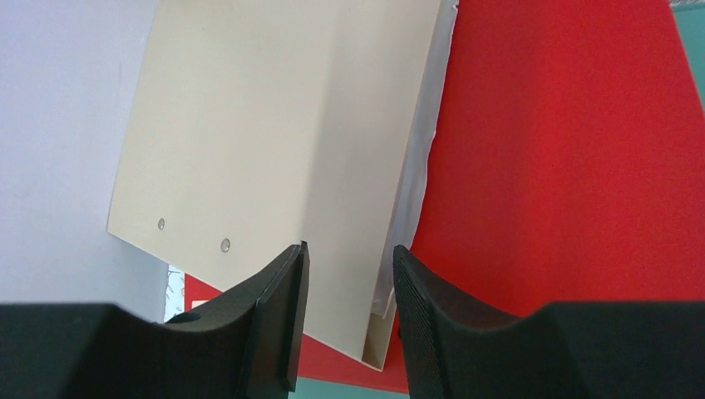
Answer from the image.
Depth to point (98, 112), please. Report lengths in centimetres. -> about 30.6 cm
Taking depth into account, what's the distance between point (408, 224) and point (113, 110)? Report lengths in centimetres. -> about 30.3 cm
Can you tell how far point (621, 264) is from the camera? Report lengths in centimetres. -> about 11.1 cm
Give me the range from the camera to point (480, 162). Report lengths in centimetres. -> about 14.6 cm
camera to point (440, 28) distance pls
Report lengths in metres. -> about 0.156 m
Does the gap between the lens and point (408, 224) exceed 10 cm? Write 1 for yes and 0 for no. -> 1
